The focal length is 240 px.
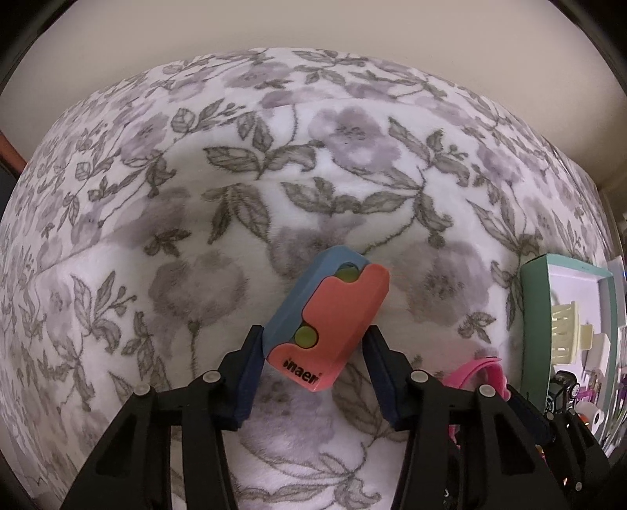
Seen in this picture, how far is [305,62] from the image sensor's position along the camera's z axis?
0.169 meters

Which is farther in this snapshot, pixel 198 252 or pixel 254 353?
pixel 198 252

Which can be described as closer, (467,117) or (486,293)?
(486,293)

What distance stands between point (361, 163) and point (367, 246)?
0.173ft

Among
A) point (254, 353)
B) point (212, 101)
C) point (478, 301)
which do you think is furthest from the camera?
point (212, 101)

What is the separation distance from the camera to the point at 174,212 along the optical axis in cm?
11.8

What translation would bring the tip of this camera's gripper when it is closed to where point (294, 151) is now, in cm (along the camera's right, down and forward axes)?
(-1.0, -10.5, 0.1)

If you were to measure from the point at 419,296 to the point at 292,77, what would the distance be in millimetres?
198

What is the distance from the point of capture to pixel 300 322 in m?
0.093

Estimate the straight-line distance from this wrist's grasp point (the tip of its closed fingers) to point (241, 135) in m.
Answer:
0.130

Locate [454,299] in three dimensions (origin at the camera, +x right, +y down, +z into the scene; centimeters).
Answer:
(7.5, 1.6, 11.1)

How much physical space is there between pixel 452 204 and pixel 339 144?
0.079m

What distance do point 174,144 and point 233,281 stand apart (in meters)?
0.114

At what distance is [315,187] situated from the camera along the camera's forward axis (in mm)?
125

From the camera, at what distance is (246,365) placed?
3.25 inches

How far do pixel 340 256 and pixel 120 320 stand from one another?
12.4 centimetres

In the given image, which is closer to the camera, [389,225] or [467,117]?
[389,225]

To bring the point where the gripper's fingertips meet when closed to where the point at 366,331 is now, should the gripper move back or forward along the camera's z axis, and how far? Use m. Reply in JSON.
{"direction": "back", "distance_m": 0.030}

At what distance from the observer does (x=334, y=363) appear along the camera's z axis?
8.8 centimetres

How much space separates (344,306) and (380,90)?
182 millimetres

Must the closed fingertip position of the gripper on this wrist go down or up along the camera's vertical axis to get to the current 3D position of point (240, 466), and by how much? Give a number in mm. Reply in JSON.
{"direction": "down", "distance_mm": 61}

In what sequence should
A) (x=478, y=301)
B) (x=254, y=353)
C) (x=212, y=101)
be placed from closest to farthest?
(x=254, y=353) < (x=478, y=301) < (x=212, y=101)

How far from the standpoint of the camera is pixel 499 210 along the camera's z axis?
128 mm

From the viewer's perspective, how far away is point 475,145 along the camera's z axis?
0.145m

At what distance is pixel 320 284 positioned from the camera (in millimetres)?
96

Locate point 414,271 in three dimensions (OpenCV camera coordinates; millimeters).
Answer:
(52, 1, 114)

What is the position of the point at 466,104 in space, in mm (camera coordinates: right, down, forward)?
(158, -170, 165)
